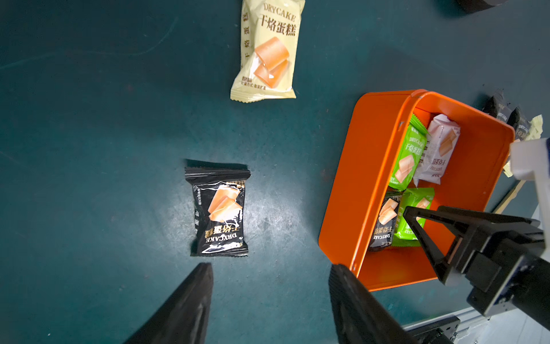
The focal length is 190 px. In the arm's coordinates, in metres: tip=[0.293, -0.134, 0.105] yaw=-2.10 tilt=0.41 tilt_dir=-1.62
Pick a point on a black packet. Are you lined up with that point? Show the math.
Black packet: at (218, 184)
Going straight down, the gripper lands at: (239, 204)
Gap right in the image ≈ -0.016 m
Gap up in the image ≈ 0.020 m
Image right, in the arm's axes = (cos(yaw), sin(yaw)) = (cos(-2.10), sin(-2.10)) = (-0.505, -0.863)
Image up, in the arm's axes = (-sin(yaw), cos(yaw)) = (0.863, -0.505)
Move = gap right × image right + gap up × image up = -0.016 × (-0.505, -0.863) + 0.020 × (0.863, -0.505) = (0.025, 0.004) m
New position = tip + move = (0.293, -0.134) + (0.025, 0.004) = (0.318, -0.130) m
Length of the move = √(0.025² + 0.004²) = 0.025 m
Lined up (within 0.02 m)? 0.025 ≥ 0.02, so no
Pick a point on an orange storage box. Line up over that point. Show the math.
Orange storage box: at (396, 267)
Going straight down, the gripper lands at: (239, 204)
Gap right in the image ≈ 0.185 m
Gap up in the image ≈ -0.103 m
Image right, in the arm's axes = (cos(yaw), sin(yaw)) = (cos(-2.10), sin(-2.10)) = (-0.505, -0.863)
Image up, in the arm's axes = (-sin(yaw), cos(yaw)) = (0.863, -0.505)
Move = gap right × image right + gap up × image up = 0.185 × (-0.505, -0.863) + (-0.103) × (0.863, -0.505) = (-0.182, -0.108) m
New position = tip + move = (0.293, -0.134) + (-0.182, -0.108) = (0.111, -0.242) m
Length of the move = √((-0.182)² + (-0.108)²) = 0.212 m
Already lined up (within 0.02 m)? 0.212 ≥ 0.02, so no
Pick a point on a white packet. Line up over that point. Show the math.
White packet: at (444, 130)
Going straight down, the gripper lands at: (239, 204)
Gap right in the image ≈ 0.247 m
Gap up in the image ≈ 0.049 m
Image right, in the arm's axes = (cos(yaw), sin(yaw)) = (cos(-2.10), sin(-2.10)) = (-0.505, -0.863)
Image up, in the arm's axes = (-sin(yaw), cos(yaw)) = (0.863, -0.505)
Move = gap right × image right + gap up × image up = 0.247 × (-0.505, -0.863) + 0.049 × (0.863, -0.505) = (-0.082, -0.238) m
New position = tip + move = (0.293, -0.134) + (-0.082, -0.238) = (0.211, -0.372) m
Length of the move = √((-0.082)² + (-0.238)²) = 0.252 m
Already lined up (within 0.02 m)? 0.252 ≥ 0.02, so no
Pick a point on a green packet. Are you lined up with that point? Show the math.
Green packet: at (411, 151)
Going straight down, the gripper lands at: (239, 204)
Gap right in the image ≈ 0.200 m
Gap up in the image ≈ 0.029 m
Image right, in the arm's axes = (cos(yaw), sin(yaw)) = (cos(-2.10), sin(-2.10)) = (-0.505, -0.863)
Image up, in the arm's axes = (-sin(yaw), cos(yaw)) = (0.863, -0.505)
Move = gap right × image right + gap up × image up = 0.200 × (-0.505, -0.863) + 0.029 × (0.863, -0.505) = (-0.076, -0.187) m
New position = tip + move = (0.293, -0.134) + (-0.076, -0.187) = (0.217, -0.321) m
Length of the move = √((-0.076)² + (-0.187)²) = 0.202 m
Lined up (within 0.02 m)? 0.202 ≥ 0.02, so no
